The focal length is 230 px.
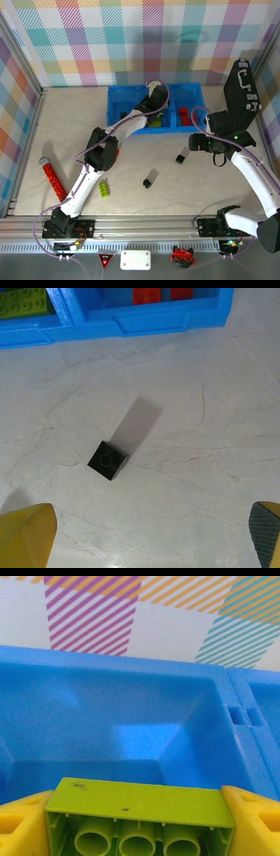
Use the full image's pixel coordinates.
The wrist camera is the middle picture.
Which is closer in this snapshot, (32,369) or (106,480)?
(106,480)

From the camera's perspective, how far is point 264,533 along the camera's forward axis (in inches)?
3.21

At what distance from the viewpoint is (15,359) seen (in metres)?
0.30

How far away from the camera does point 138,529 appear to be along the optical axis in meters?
0.26

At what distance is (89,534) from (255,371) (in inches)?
10.55

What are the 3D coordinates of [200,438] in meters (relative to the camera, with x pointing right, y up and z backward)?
(0.068, -0.012, -0.257)

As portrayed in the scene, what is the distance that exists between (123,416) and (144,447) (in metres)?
0.04

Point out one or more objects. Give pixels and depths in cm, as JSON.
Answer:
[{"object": "small black lego", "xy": [108, 460], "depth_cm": 25.0}]

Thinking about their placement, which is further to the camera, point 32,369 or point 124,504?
point 32,369

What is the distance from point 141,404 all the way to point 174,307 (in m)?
0.11

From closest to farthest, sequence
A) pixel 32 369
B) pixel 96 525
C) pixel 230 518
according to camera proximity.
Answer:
pixel 230 518 → pixel 96 525 → pixel 32 369

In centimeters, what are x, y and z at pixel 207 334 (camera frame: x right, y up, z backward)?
(8.0, 11.0, -26.4)

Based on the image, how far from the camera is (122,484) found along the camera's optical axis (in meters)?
0.27

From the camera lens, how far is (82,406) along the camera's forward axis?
284mm

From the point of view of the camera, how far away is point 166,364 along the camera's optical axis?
0.27 m

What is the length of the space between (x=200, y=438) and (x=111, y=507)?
129mm

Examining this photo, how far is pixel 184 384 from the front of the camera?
26.5 centimetres

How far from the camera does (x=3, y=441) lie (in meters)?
0.30
